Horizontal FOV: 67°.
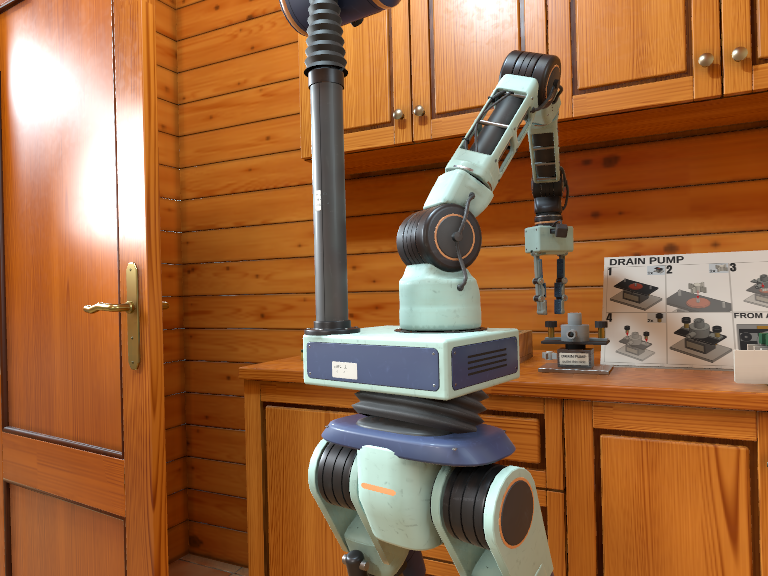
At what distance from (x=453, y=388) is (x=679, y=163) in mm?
1201

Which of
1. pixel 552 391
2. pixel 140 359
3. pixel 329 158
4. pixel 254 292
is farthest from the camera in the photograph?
pixel 254 292

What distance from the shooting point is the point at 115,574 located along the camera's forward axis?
1.39 meters

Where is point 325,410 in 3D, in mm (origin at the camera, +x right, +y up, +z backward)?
(-146, -306, -1437)

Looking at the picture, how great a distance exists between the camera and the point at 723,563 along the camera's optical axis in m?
1.05

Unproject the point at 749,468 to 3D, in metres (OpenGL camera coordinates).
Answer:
(0.653, -0.323, -1.030)

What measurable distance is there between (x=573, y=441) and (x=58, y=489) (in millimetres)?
1290

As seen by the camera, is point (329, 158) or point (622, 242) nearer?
point (329, 158)

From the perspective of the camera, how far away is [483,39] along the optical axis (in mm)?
1539

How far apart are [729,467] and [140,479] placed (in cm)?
121.1

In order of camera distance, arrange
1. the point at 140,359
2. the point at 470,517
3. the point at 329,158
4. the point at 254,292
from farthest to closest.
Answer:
the point at 254,292
the point at 140,359
the point at 329,158
the point at 470,517

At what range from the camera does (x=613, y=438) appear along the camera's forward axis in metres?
1.13

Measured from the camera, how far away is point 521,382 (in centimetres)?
118.8

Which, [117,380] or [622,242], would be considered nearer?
[117,380]

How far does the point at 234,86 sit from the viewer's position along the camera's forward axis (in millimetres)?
2298

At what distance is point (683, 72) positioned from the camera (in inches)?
52.41

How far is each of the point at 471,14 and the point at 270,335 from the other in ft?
4.35

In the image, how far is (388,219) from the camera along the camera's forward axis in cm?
199.5

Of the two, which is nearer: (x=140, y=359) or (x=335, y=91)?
(x=335, y=91)

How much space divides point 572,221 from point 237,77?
56.33 inches

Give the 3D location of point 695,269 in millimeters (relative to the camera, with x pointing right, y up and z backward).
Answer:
(751, 45, -1388)

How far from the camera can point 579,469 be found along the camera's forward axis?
1.16 metres

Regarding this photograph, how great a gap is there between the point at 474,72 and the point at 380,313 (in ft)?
2.79
